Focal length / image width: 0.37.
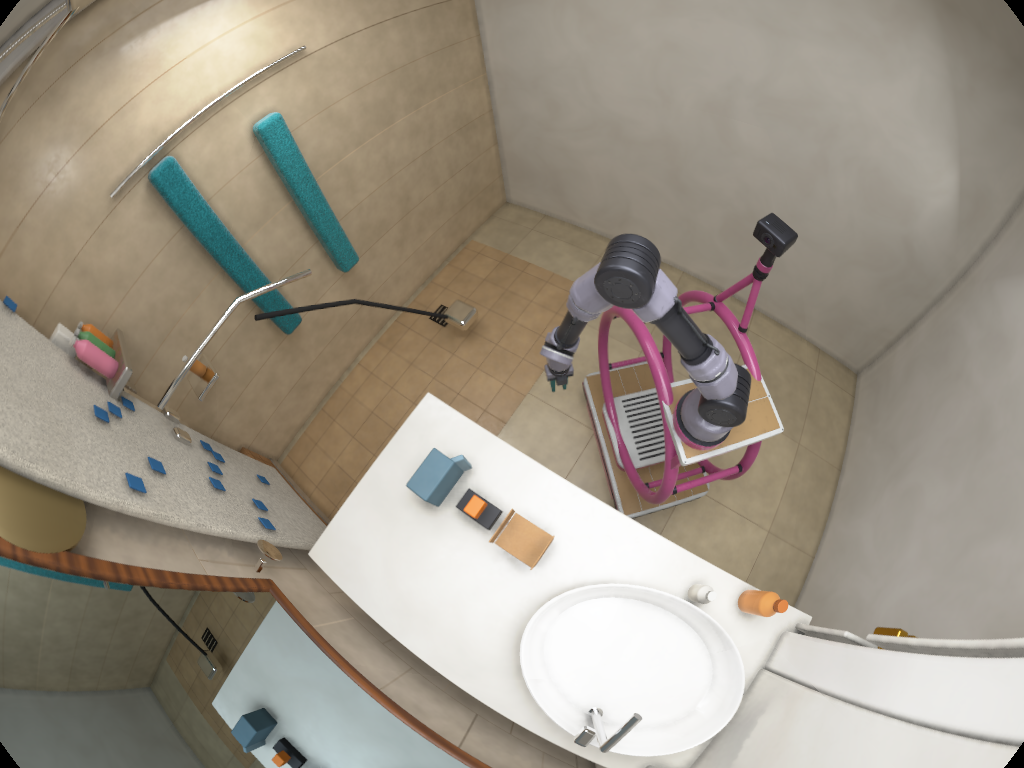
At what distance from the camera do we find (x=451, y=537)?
105.4 centimetres

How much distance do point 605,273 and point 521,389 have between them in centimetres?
161.4

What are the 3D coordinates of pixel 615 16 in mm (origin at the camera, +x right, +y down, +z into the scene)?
(528, -1875, 1212)

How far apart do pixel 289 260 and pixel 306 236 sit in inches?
5.97

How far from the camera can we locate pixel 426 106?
1.764 metres

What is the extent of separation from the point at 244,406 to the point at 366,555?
1.349 meters

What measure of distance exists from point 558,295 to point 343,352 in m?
1.489

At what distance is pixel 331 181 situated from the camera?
1.581 meters

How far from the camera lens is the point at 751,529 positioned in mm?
1692

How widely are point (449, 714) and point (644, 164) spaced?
287.8 cm

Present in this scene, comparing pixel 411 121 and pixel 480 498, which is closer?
pixel 480 498

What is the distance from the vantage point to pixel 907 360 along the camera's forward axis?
1.357 m

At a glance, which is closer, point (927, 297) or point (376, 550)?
point (376, 550)

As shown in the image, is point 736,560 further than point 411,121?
No

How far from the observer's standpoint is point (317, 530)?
1.495 meters

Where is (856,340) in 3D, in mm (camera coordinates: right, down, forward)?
(2358, -298, 1801)

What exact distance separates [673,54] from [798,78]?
2.096ft

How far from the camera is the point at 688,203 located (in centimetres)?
200.1

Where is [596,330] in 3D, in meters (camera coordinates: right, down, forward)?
(0.538, -0.341, 2.339)

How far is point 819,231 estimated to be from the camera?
4.947 ft

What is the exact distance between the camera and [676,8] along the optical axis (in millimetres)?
1012
